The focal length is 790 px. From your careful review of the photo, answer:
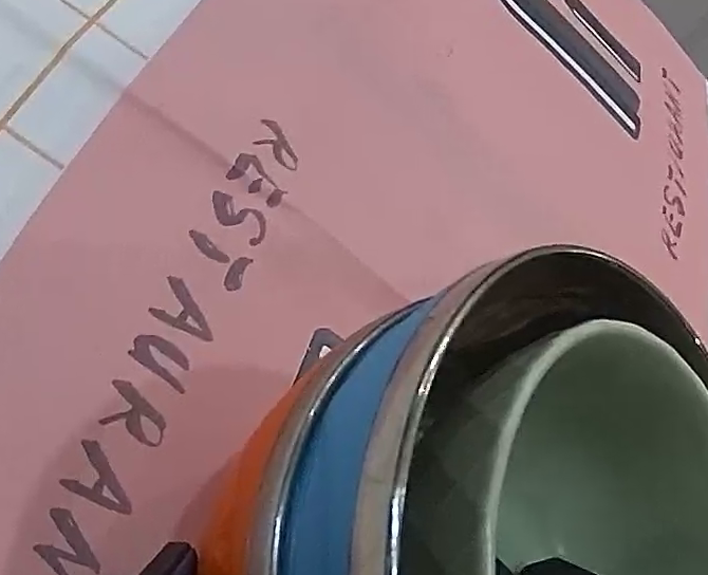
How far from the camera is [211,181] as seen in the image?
22.4 centimetres

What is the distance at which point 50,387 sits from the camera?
17.3 cm

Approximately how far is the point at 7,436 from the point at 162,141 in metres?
0.096

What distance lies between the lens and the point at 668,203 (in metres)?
0.408

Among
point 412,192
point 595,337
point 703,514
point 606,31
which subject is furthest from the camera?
point 606,31

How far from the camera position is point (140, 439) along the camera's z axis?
0.182m

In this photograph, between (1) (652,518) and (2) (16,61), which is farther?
(2) (16,61)

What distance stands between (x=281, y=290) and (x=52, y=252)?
0.068 metres

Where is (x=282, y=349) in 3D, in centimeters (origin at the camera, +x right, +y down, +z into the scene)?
(-2.0, 1.7, 21.7)

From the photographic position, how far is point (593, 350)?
14.7cm

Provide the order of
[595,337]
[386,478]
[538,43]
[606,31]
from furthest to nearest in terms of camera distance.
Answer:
[606,31]
[538,43]
[595,337]
[386,478]

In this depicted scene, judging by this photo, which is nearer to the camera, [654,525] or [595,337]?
[595,337]

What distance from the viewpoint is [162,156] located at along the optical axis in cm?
21.6

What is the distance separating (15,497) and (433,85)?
0.734ft

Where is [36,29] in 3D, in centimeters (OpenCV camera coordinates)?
(-9.0, -7.6, 20.5)

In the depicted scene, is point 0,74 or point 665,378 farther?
point 0,74

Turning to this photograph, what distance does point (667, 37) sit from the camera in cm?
52.5

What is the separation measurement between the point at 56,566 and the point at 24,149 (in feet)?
0.343

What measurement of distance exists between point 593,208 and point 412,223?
12.4 cm

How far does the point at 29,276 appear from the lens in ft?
0.589

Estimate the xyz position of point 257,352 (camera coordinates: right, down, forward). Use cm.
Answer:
(-2.6, 1.7, 21.2)

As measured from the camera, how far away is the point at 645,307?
163mm

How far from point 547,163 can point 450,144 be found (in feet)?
0.206
